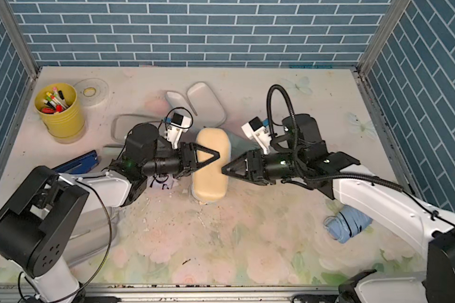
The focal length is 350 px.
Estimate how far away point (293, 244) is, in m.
0.86
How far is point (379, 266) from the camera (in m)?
0.82
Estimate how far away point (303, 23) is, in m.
1.13
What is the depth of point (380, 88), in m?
1.19
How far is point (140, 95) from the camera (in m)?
1.15
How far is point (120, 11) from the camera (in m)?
1.09
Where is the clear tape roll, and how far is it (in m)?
(91, 92), 1.165 m
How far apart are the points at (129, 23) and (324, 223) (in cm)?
81.5
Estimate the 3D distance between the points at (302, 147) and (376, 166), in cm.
48.3
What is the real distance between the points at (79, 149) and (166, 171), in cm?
38.1
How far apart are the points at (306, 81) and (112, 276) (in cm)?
86.1
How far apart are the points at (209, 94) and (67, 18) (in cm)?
51.9
